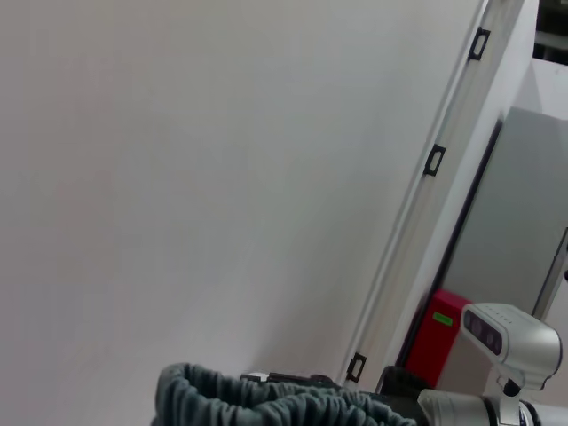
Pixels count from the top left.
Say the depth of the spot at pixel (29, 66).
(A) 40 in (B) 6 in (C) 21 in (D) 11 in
(D) 11 in

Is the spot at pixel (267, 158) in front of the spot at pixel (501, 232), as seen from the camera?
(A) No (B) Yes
(B) Yes

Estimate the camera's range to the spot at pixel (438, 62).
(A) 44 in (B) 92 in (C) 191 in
(A) 44 in

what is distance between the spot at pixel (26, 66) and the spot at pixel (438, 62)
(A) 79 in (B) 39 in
(B) 39 in

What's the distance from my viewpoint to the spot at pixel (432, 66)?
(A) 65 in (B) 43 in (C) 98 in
(B) 43 in

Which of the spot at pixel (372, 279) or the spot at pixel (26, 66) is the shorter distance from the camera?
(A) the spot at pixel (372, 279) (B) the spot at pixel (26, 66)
(B) the spot at pixel (26, 66)

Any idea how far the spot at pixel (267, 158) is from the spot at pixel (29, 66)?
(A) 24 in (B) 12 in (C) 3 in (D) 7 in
(B) 12 in

